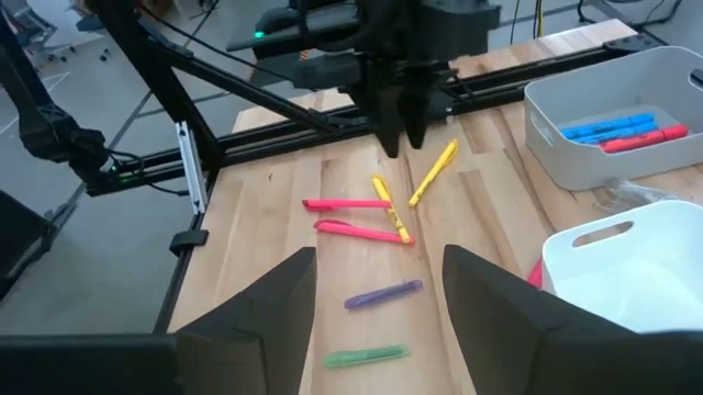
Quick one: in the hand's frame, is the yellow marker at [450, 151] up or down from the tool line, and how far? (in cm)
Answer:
down 6.2
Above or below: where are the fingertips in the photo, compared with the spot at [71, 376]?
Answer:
above
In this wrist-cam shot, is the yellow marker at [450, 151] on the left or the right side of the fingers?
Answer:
right
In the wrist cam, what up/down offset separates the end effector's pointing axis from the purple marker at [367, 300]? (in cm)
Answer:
down 19.0
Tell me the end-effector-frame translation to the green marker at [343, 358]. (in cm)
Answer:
left 1.6, down 22.5, forward 18.9
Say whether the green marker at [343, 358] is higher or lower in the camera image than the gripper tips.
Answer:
lower
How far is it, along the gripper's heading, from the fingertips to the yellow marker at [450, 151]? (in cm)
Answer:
41.7
